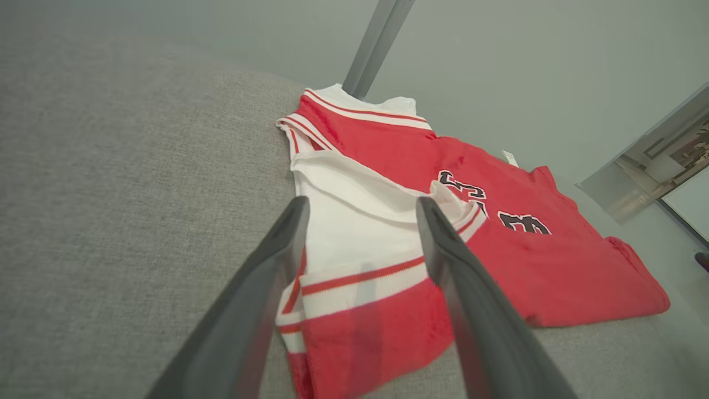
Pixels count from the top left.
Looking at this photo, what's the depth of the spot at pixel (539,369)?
2.0 inches

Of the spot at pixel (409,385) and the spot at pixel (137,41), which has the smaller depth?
the spot at pixel (409,385)

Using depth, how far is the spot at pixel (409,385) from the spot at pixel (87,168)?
7.6 inches

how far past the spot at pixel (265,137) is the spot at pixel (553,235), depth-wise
2.9 inches

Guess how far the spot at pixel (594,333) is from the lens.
8.5 inches

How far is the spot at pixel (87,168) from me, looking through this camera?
5.2 inches

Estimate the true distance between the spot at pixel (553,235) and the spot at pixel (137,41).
17.3 inches

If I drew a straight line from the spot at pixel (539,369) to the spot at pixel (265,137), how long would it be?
7.9 inches

